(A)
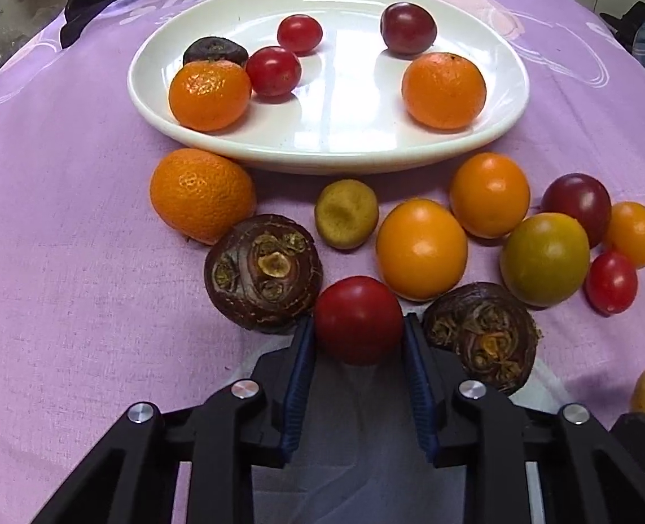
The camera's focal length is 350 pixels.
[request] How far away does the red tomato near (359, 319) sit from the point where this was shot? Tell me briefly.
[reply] About 0.103 meters from the camera.
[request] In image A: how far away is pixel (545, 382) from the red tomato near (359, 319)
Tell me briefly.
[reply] Roughly 0.086 meters in a straight line.
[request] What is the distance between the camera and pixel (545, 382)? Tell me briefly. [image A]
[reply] Looks like 0.114 meters.
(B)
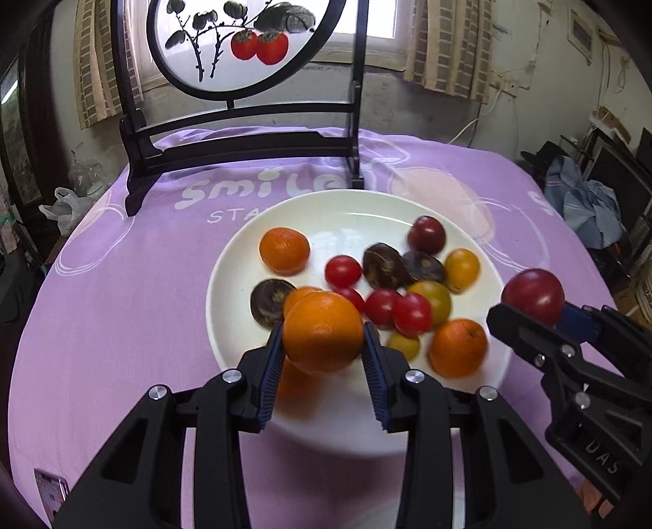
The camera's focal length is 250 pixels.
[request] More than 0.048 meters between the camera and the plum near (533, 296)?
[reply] yep
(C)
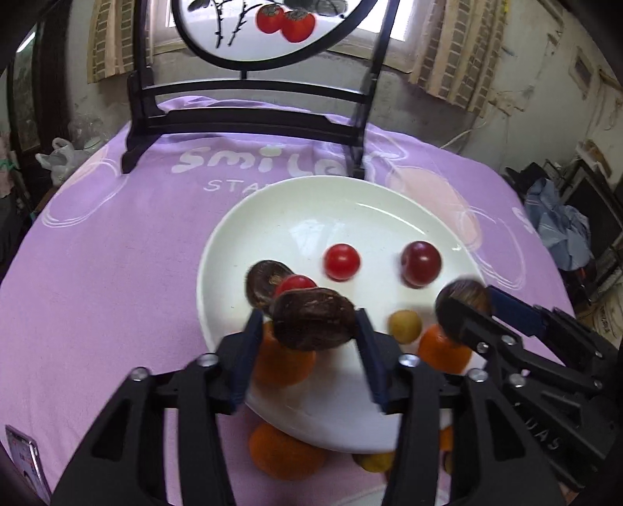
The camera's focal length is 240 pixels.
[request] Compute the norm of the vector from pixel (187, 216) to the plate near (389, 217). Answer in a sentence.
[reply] That's roughly 0.215 meters.
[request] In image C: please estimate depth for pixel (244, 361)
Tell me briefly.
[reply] About 0.082 meters from the camera.
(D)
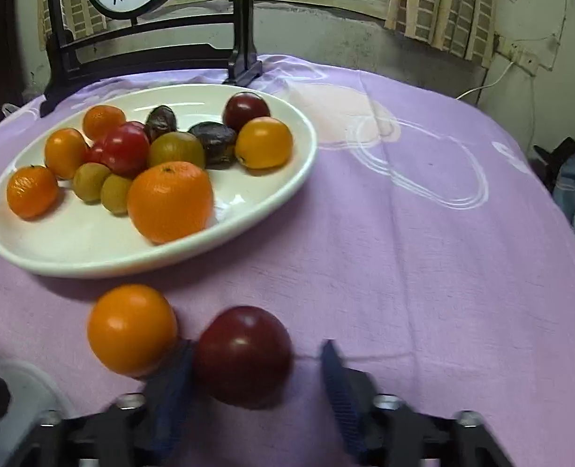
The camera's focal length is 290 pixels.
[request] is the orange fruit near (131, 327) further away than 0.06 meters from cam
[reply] yep
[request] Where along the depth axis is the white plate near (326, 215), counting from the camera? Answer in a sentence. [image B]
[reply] Its depth is about 0.263 meters.
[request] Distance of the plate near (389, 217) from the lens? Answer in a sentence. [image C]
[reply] It's 0.251 meters away.
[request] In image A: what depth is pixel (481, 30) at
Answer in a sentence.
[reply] It's about 0.201 meters away.
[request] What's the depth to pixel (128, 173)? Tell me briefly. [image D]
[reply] Somewhere near 0.149 meters.
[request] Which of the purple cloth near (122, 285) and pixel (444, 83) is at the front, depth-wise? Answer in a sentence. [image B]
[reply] The purple cloth near (122, 285) sits closer.
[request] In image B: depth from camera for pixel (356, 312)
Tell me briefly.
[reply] Close to 0.109 meters.
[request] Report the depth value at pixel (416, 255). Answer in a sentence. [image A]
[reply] It's roughly 0.114 meters from the lens.
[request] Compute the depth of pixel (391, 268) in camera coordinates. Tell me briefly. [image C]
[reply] About 0.219 meters from the camera.
